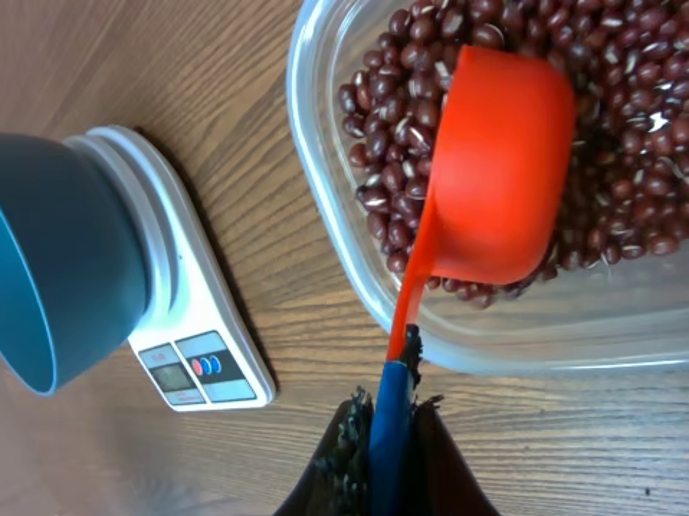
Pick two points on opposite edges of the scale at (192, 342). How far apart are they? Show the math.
True span ≈ 21.8 cm
Edge pixels: (94, 128), (222, 409)
Span in pixels = √((222 − 94)² + (409 − 128)²) = 309 px
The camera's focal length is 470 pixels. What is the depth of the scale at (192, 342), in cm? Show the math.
Distance = focal length × true span ÷ span in pixels = 470 × 21.8 ÷ 309 = 33.2 cm
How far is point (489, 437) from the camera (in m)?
0.227
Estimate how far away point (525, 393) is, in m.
0.208
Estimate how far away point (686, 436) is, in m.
0.172
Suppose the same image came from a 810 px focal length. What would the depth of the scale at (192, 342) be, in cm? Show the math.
Distance = focal length × true span ÷ span in pixels = 810 × 21.8 ÷ 309 = 57.1 cm
